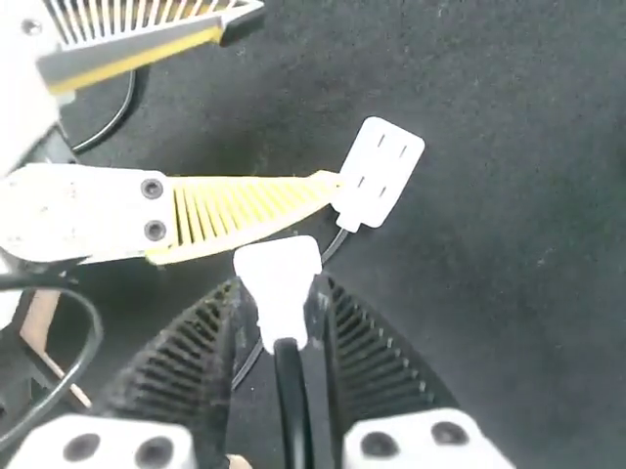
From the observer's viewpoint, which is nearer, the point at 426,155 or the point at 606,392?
the point at 426,155

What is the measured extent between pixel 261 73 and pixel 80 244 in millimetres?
139

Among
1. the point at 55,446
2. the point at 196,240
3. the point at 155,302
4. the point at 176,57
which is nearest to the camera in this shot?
the point at 55,446

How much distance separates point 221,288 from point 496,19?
19.3 centimetres

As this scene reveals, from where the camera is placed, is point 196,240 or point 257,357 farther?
point 257,357

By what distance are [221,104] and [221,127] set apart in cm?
1.2

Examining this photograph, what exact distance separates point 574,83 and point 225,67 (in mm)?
178

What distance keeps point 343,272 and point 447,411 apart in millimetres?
174

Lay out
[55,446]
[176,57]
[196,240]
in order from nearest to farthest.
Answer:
[55,446]
[196,240]
[176,57]

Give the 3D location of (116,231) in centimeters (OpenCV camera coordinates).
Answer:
(-5.1, 0.0, 11.9)

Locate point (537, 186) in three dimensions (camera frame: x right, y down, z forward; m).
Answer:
(0.125, -0.024, 0.242)

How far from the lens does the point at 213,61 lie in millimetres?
221

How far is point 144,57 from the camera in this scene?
0.434ft

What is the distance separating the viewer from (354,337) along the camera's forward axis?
4.08 inches

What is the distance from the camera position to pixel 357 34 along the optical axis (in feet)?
0.720

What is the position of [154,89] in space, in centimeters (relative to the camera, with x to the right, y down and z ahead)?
(-7.6, -7.1, 22.3)

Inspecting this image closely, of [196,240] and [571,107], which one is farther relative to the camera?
[571,107]

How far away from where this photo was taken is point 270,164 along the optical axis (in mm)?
235

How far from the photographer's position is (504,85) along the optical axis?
0.228 metres

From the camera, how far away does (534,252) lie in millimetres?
253

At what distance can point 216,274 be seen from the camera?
0.821ft

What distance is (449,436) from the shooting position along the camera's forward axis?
0.077 metres

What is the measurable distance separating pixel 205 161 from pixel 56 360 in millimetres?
148
